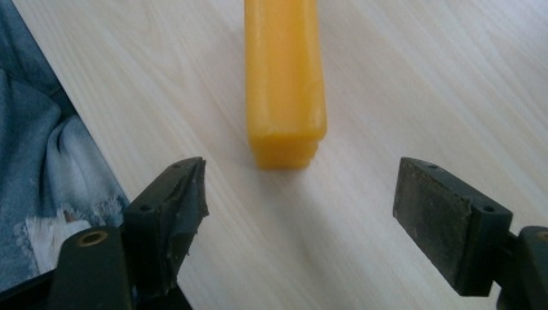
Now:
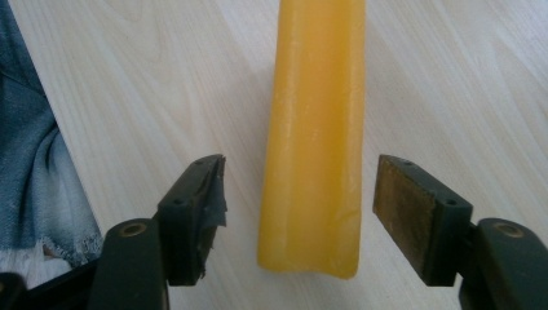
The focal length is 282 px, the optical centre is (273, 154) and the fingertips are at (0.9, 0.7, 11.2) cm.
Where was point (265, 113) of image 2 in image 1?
[245, 63]
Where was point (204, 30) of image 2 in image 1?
[185, 1]
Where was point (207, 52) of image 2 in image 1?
[190, 19]
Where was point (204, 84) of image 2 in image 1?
[191, 45]
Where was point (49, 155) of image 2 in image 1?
[59, 141]
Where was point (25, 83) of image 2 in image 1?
[29, 85]
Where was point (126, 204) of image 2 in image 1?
[139, 159]
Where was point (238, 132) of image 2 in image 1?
[226, 81]
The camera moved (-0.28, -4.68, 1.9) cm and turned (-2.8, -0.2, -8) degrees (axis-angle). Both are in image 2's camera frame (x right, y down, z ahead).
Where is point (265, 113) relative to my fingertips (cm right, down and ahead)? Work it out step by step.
Match in image 1: (245, 63)
Lens distortion: small
With the camera's turn undone = (245, 63) rotated by (2.8, 0.2, 8) degrees = (260, 45)
Shift in y = 45 − 113 = -68 px
Pixels from centre = 45 − 154 = -109 px
Depth = (focal length × move down − pixels from centre × move ahead) ÷ shift = (282 × (-4.68) − (-109) × 1.9) ÷ (-68) = (-1319.76 − (-207.1)) ÷ (-68) = -1112.66 ÷ (-68) = 16.4 cm
Right of the camera = (x − centre x) × depth ÷ focal length = (265 − 273) × 16.4 ÷ 282 = -0.5 cm
Down from the camera = (y − centre y) × depth ÷ focal length = (113 − 154) × 16.4 ÷ 282 = -2.4 cm
From the fingertips = (right, down, depth) − fingertips = (-0.5, -2.4, 16.4) − (0.9, 0.7, 11.2) = (-1.4, -3.1, 5.2) cm
Is that point where the fingertips would close? no
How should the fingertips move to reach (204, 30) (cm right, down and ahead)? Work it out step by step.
Match in image 1: (185, 1)
Lens distortion: small
With the camera's turn undone = (185, 1) rotated by (2.8, 0.2, 8) degrees = (207, -28)
Shift in y = -28 − 30 = -58 px
Pixels from centre = -28 − 154 = -182 px
Depth = (focal length × move down − pixels from centre × move ahead) ÷ shift = (282 × (-4.68) − (-182) × 1.9) ÷ (-58) = (-1319.76 − (-345.8)) ÷ (-58) = -973.96 ÷ (-58) = 16.8 cm
Right of the camera = (x − centre x) × depth ÷ focal length = (204 − 273) × 16.8 ÷ 282 = -4.1 cm
Down from the camera = (y − centre y) × depth ÷ focal length = (30 − 154) × 16.8 ÷ 282 = -7.4 cm
From the fingertips = (right, down, depth) − fingertips = (-4.1, -7.4, 16.8) − (0.9, 0.7, 11.2) = (-5.0, -8.1, 5.6) cm
Is that point where the fingertips would close? no
